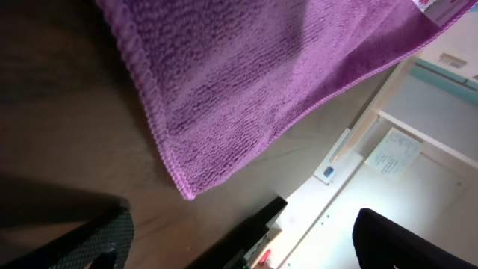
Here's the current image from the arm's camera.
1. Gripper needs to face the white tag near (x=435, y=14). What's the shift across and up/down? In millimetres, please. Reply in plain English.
You'd go 146 mm to the right and 74 mm up.
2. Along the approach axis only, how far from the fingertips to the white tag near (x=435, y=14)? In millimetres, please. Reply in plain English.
That'd be 130 mm.
